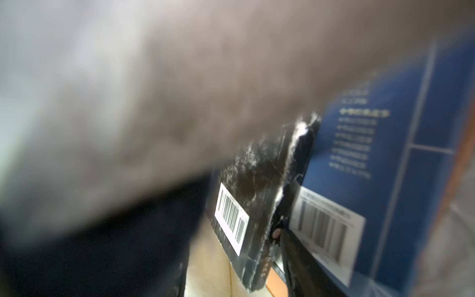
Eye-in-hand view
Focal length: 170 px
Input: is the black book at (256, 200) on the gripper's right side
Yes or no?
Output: yes
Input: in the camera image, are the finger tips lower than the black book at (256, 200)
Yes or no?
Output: yes
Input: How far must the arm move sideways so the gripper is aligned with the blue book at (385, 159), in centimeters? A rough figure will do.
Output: 6 right
